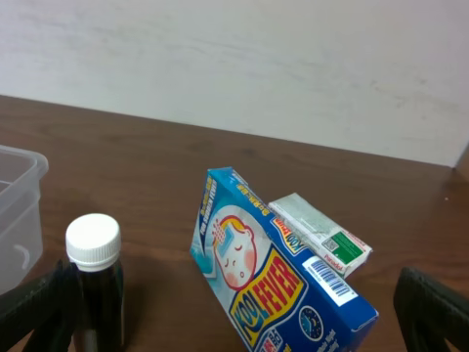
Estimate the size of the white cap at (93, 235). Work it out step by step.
Physical size ≈ 3.4 cm
Endpoints: (93, 213), (93, 271)
Size in pixels = 271 − 213 = 58 px
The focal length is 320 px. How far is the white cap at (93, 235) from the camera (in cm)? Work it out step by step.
Depth = focal length × physical size ÷ size in pixels = 320 × 3.4 ÷ 58 = 18.8 cm
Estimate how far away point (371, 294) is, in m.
0.328
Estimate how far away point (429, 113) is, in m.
0.621
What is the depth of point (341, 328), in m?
0.177
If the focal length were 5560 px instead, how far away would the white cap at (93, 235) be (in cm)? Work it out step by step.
Depth = focal length × physical size ÷ size in pixels = 5560 × 3.4 ÷ 58 = 325.9 cm
